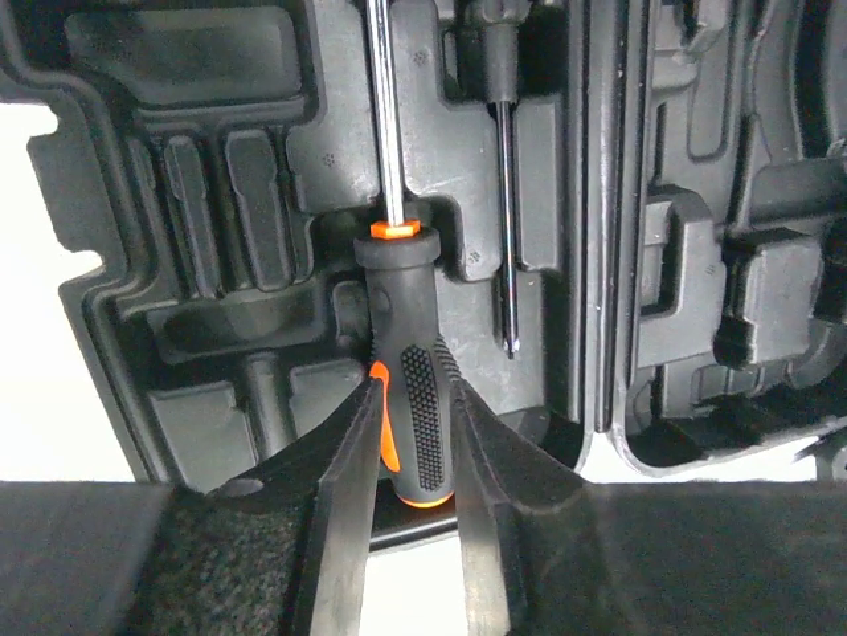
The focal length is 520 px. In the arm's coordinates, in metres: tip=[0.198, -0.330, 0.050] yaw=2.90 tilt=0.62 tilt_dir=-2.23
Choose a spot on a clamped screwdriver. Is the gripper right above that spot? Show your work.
Clamped screwdriver: at (413, 361)
Spot straight below the gripper: (406, 378)
Offset right in the picture ≈ 0.002 m
Offset up in the picture ≈ 0.005 m
Picture right, in the arm's axes = (cos(yaw), sin(yaw)) = (cos(2.90), sin(2.90)) = (-0.971, 0.239)
Picture up, in the arm's axes = (-sin(yaw), cos(yaw)) = (-0.239, -0.971)
Move = offset right * picture right + offset up * picture up = 0.002 * (-0.971, 0.239) + 0.005 * (-0.239, -0.971) = (-0.003, -0.004) m
Target = tip + move = (0.198, -0.330) + (-0.003, -0.004) = (0.195, -0.334) m
Length of the move = sqrt((-0.003)^2 + (-0.004)^2) = 0.005 m
Lined up (within 0.02 m)? 0.005 < 0.02, so yes
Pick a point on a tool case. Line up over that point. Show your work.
Tool case: at (207, 162)
Spot straight below the gripper: (406, 378)
Offset right in the picture ≈ -0.050 m
Offset up in the picture ≈ 0.063 m
Picture right, in the arm's axes = (cos(yaw), sin(yaw)) = (cos(2.90), sin(2.90)) = (-0.971, 0.239)
Picture up, in the arm's axes = (-sin(yaw), cos(yaw)) = (-0.239, -0.971)
Move = offset right * picture right + offset up * picture up = -0.050 * (-0.971, 0.239) + 0.063 * (-0.239, -0.971) = (0.033, -0.073) m
Target = tip + move = (0.198, -0.330) + (0.033, -0.073) = (0.231, -0.403) m
Length of the move = sqrt(0.033^2 + (-0.073)^2) = 0.080 m
Lined up already (within 0.02 m)? 0.080 >= 0.02, so no
